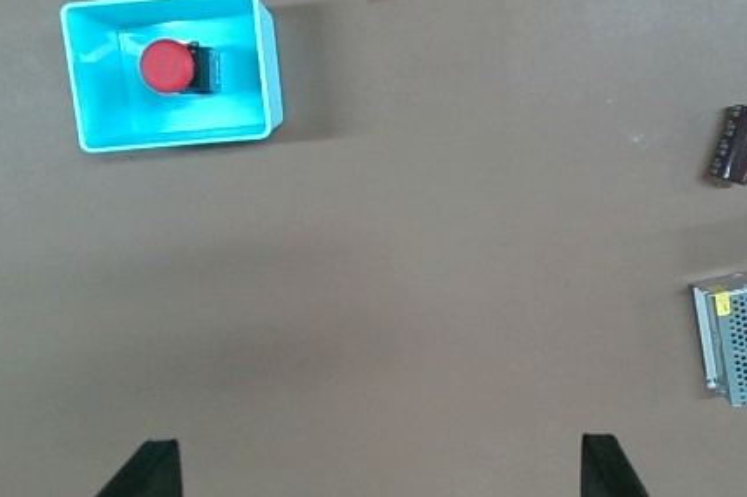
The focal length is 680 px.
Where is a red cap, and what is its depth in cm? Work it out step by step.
Pixel: (168, 60)
Edges: (140, 66), (194, 66)
Span in the image = 194 − 140 = 54 px
Physical span ≈ 3.7 cm
Depth = focal length × physical span / span in the image = 680 × 3.7 / 54 = 46.6 cm
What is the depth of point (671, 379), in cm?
58.6
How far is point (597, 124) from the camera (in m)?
0.56
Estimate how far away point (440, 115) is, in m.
0.56
